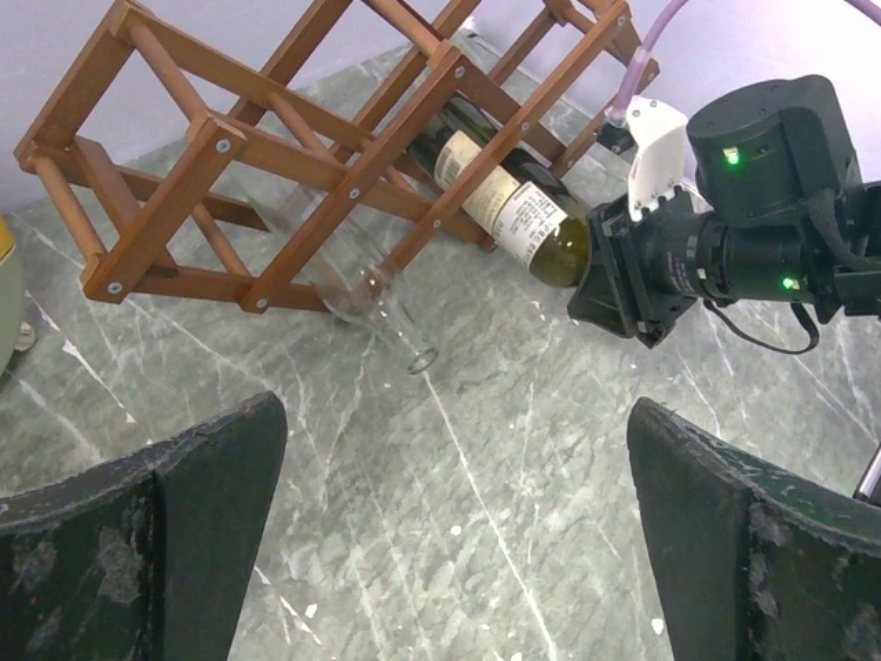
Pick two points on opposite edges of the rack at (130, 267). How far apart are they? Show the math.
Real size ≈ 43.0 cm
Edges: (15, 156), (580, 156)
Size in the image = 580 - 15 = 565 px
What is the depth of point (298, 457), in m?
0.45
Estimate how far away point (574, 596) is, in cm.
42.7
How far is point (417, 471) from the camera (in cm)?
46.0
